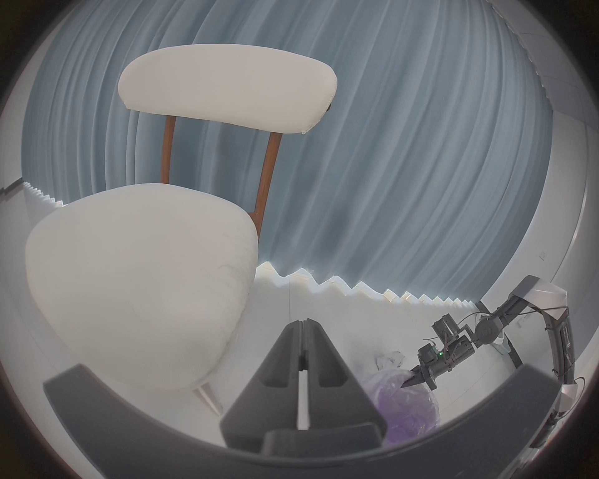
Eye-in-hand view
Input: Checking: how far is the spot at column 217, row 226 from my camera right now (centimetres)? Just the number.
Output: 24.1
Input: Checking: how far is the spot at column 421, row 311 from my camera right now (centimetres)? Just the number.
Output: 93.9
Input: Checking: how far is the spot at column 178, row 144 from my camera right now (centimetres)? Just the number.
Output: 46.1
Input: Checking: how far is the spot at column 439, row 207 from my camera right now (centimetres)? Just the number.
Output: 64.8
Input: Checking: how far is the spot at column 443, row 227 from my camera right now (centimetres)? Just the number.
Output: 73.9
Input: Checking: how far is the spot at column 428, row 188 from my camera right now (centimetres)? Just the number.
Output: 65.4
